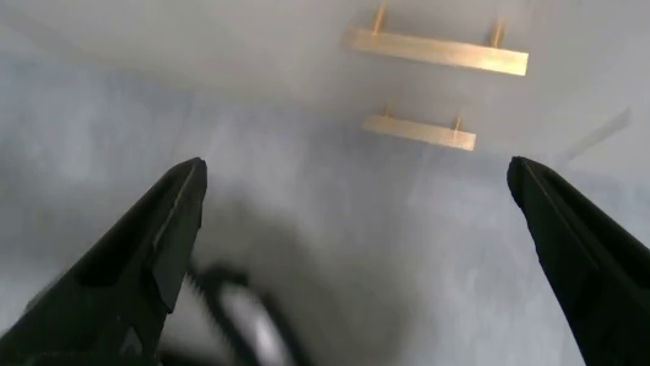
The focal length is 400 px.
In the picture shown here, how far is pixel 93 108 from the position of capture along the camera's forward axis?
0.869m

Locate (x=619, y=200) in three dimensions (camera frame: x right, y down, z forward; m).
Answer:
(0.491, 0.030, 0.655)

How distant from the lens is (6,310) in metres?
0.833

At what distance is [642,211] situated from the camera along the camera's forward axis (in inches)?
25.50

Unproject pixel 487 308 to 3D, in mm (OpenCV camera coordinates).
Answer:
(264, 204, 648)

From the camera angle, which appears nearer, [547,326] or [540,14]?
[540,14]

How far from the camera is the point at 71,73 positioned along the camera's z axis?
89.8 centimetres

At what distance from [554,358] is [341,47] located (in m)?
0.574

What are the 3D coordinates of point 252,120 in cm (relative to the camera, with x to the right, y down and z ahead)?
(-14.2, -12.1, 78.6)

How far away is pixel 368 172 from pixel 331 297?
0.228 meters

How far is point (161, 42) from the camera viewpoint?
0.520 metres

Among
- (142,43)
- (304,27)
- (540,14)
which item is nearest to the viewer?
(540,14)

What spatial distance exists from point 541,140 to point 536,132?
0.029 metres

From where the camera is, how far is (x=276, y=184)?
749 mm

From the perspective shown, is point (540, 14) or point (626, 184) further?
point (626, 184)

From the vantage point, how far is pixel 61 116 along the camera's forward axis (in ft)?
2.895

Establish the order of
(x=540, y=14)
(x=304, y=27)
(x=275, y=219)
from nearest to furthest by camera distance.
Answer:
(x=540, y=14) → (x=304, y=27) → (x=275, y=219)

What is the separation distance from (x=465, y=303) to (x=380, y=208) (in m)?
0.209

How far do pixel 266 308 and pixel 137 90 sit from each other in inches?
23.41

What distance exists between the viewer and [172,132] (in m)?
0.817

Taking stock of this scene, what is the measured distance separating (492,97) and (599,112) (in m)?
0.104

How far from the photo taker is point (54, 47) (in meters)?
0.682

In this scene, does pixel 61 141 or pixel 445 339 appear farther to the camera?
pixel 61 141
